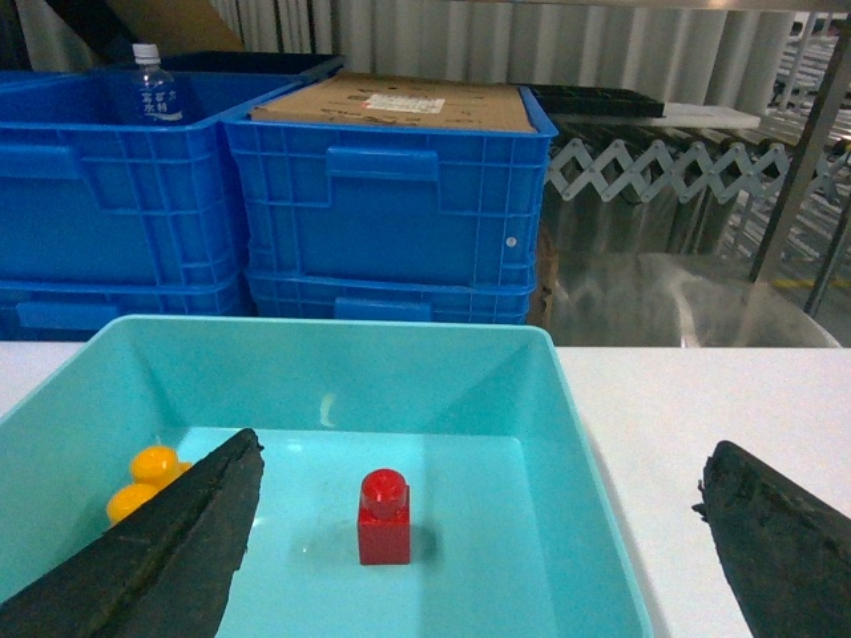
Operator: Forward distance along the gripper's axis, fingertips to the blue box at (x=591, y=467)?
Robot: Estimated 11.8 centimetres.
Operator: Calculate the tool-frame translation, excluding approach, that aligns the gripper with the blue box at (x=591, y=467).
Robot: The in-plane displacement from the gripper axis to the blue box at (x=591, y=467) amounts to 6.7 centimetres to the right and 12.0 centimetres down.
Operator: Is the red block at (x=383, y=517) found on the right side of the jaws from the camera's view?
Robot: No
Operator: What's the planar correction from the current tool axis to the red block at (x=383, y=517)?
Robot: Move the gripper 4.0 centimetres to the left and 17.8 centimetres down.
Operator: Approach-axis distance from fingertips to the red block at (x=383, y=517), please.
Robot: I'd say 13.6 centimetres.
